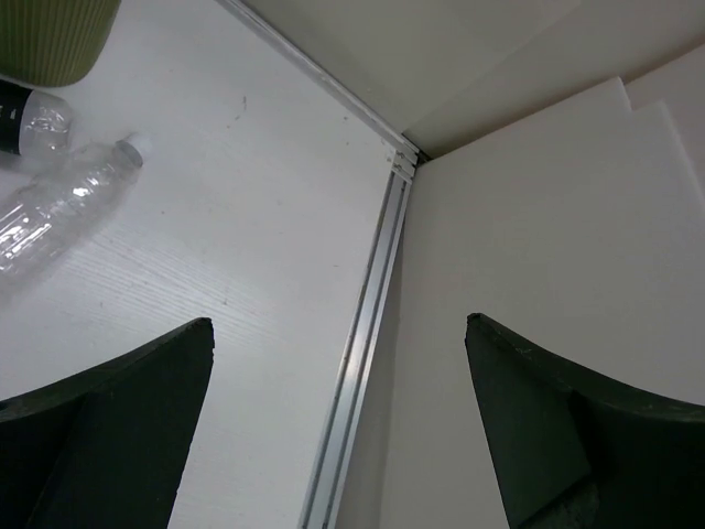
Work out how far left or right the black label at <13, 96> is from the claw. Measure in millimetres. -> 285mm left
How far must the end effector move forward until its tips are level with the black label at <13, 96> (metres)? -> 0.269m
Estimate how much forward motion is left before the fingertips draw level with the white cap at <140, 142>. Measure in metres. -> 0.313m
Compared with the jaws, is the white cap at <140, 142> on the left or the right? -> left
